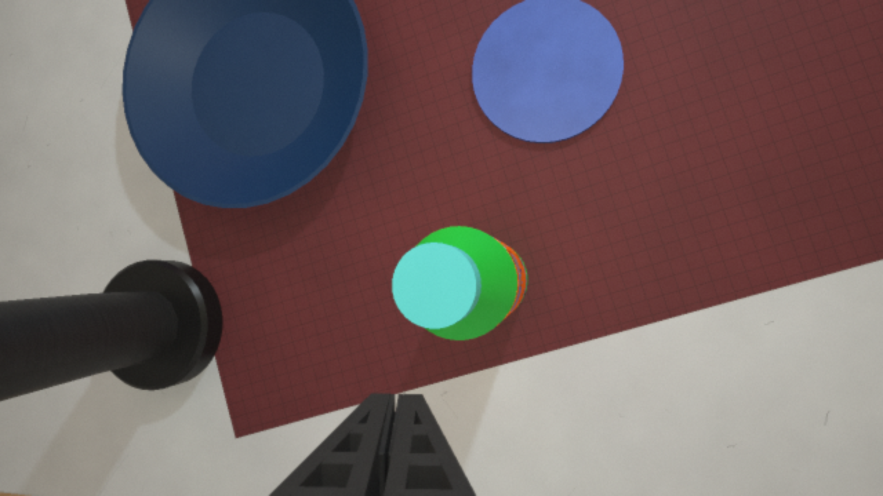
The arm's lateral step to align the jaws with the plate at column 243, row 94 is 13.5 cm to the left.
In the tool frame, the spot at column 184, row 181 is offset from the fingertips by 17.0 cm to the left, 1.0 cm up and 26.4 cm forward.
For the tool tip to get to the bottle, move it 1.3 cm to the right, 0.5 cm up and 7.7 cm forward.
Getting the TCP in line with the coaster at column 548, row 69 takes 7.2 cm to the right and 8.2 cm up.
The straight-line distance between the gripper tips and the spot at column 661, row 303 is 25.0 cm.
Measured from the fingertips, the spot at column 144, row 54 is 37.6 cm away.
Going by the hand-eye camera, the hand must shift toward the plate up.
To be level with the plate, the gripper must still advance 29.5 cm.
